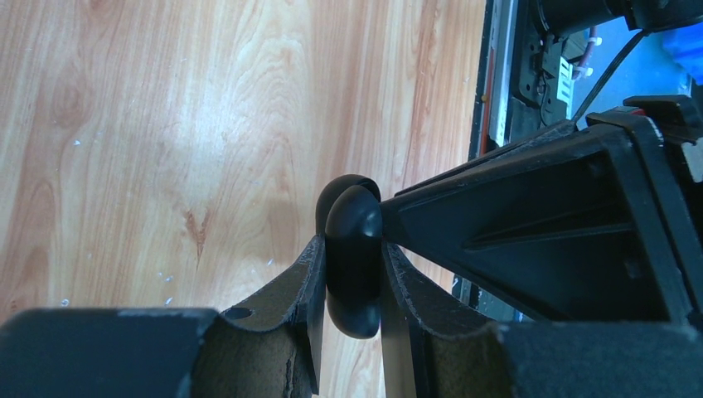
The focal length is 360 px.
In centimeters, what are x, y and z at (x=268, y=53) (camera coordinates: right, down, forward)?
(-5.1, -8.4, 20.2)

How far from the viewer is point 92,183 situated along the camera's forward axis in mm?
157

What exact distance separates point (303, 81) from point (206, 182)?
0.270ft

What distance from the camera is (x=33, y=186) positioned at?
14.6cm

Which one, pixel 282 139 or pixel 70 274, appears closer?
pixel 70 274

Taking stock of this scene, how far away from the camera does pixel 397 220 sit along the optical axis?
134 millimetres

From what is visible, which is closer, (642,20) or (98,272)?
(98,272)

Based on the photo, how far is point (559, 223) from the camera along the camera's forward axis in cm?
10.6

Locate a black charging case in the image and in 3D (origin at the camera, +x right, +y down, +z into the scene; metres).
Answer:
(353,257), at (-0.002, 0.020, 0.132)

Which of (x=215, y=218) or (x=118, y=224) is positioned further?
(x=215, y=218)

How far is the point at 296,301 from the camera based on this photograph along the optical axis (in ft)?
0.27

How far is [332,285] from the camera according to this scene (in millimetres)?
139

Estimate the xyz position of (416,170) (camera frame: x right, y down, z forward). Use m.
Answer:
(0.044, -0.024, 0.270)

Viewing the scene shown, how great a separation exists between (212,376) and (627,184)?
0.10 meters

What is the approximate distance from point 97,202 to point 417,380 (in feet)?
0.53

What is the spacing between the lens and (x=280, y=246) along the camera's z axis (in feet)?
0.69

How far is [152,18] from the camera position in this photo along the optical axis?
0.553 ft

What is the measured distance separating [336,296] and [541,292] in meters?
0.07
